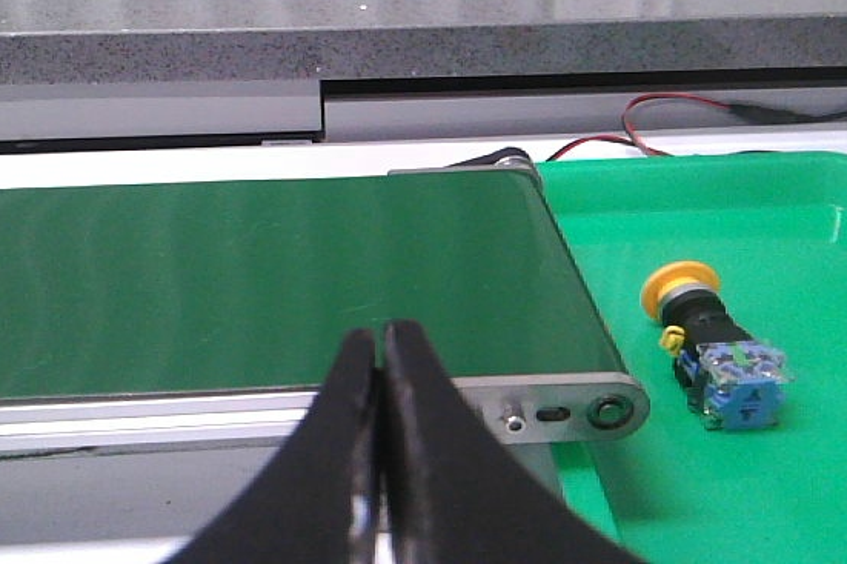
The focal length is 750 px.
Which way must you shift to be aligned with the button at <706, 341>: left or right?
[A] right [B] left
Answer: [A]
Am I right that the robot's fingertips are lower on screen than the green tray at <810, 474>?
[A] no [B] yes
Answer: [A]
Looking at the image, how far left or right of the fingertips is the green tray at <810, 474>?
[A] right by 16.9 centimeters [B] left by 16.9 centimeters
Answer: [A]
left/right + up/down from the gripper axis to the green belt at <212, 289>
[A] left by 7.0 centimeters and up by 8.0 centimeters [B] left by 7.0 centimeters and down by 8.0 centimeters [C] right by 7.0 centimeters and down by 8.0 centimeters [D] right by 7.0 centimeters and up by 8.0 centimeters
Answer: [B]
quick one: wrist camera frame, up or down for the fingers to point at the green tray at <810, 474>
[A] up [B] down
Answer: [B]
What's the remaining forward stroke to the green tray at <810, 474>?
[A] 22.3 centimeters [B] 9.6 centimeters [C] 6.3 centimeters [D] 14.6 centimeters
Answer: [D]
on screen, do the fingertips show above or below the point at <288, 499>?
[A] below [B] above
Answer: [B]
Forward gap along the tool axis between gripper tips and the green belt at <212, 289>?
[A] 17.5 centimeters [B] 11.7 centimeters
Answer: [A]
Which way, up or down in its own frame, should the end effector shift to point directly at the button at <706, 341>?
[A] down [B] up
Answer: [A]
